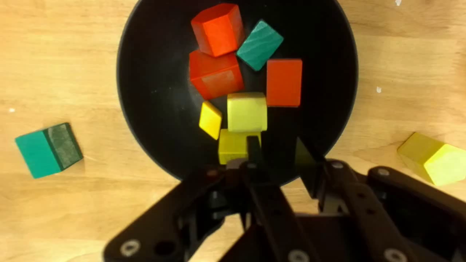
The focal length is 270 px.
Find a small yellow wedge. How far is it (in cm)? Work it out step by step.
Pixel: (210, 119)
Endpoints: (199, 118), (221, 121)
Apparent size = sqrt((221 - 199)^2 + (121 - 118)^2) = 22 px
Actual size: about 1.9 cm
Depth = focal length * actual size / apparent size = 270 * 1.9 / 22 = 23.3 cm
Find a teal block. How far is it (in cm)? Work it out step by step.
Pixel: (260, 45)
Endpoints: (245, 62), (273, 28)
Apparent size = sqrt((273 - 245)^2 + (62 - 28)^2) = 44 px
Actual size: about 3.3 cm
Depth = focal length * actual size / apparent size = 270 * 3.3 / 44 = 20.2 cm
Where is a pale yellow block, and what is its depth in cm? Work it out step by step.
Pixel: (247, 112)
Endpoints: (227, 112), (267, 112)
Apparent size = 267 - 227 = 40 px
Actual size: about 3.1 cm
Depth = focal length * actual size / apparent size = 270 * 3.1 / 40 = 20.9 cm
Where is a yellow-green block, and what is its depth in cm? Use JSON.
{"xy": [233, 143], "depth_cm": 21.1}
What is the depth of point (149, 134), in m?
0.203
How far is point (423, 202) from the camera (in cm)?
10.2
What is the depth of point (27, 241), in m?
0.299
